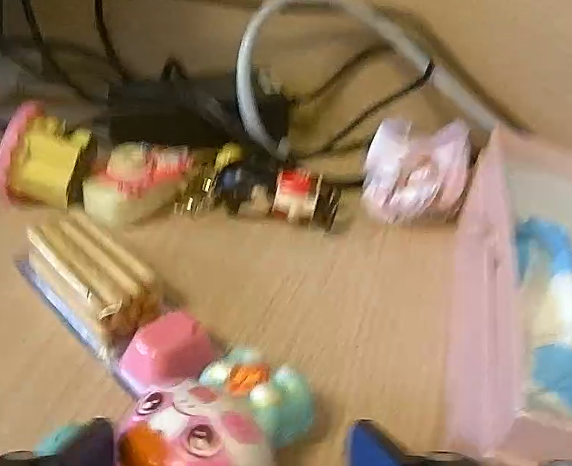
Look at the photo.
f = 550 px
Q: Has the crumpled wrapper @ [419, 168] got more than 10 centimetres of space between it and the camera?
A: Yep.
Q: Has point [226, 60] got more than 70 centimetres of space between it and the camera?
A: Nope.
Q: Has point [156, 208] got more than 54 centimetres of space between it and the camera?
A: Nope.
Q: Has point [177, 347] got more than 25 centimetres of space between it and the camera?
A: Nope.
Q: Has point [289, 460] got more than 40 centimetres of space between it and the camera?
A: Nope.
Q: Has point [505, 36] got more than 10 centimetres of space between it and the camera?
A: Yep.
